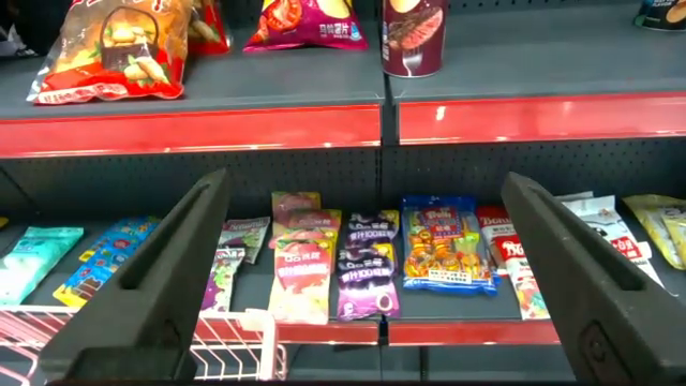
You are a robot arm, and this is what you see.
### What distance separates point (607, 77) from the camera in centimetres? Number only.
32.5

### With point (423, 52) as zero, what's the depth of point (409, 196) in centimetres? Number only.
42.1

### the depth at point (405, 342) in centimetres? Number only.
61.2

### Please give distance of point (341, 298) from point (394, 90). I need it in centimetres. Number only.
40.6

